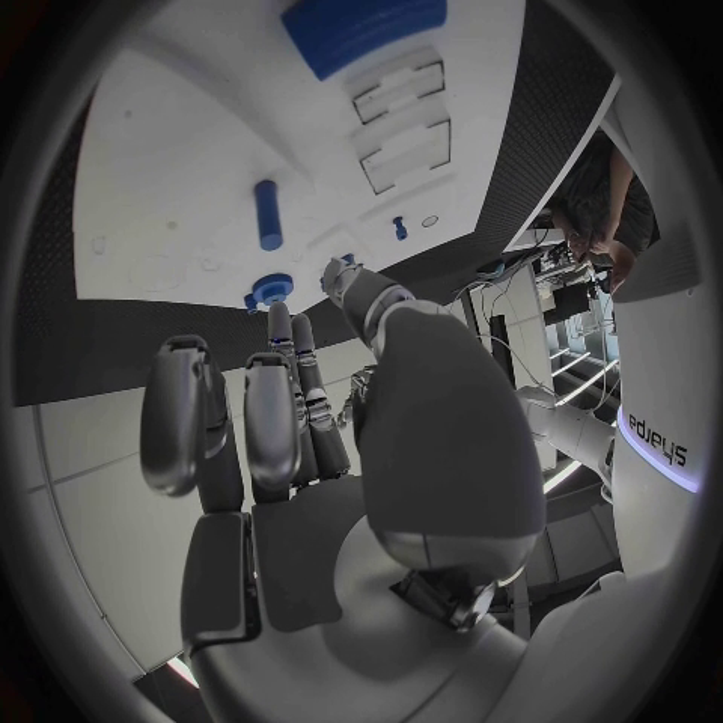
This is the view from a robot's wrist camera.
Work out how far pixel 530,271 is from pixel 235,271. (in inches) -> 65.1 in or so.
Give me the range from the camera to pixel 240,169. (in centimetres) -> It's about 10.0 cm away.
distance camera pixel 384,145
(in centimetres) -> Around 11.0 cm.
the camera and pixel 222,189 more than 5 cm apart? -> yep
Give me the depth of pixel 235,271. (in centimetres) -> About 21.1 cm.
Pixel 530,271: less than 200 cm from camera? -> yep
